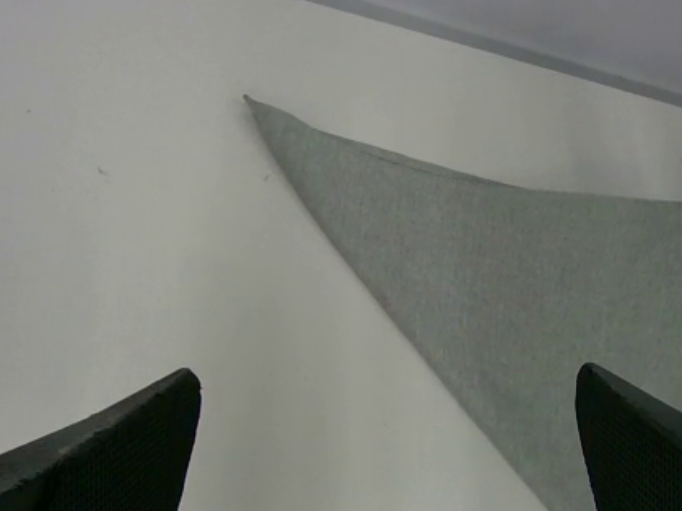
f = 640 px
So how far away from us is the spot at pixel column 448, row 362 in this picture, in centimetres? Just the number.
54.3
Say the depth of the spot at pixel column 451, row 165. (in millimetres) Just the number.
626
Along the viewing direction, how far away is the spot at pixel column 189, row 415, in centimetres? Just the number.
14.3
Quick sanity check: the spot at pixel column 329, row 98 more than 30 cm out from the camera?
Yep.
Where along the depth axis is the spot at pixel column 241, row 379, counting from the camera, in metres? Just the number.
0.491
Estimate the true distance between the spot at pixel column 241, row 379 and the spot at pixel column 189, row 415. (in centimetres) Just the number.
35.7
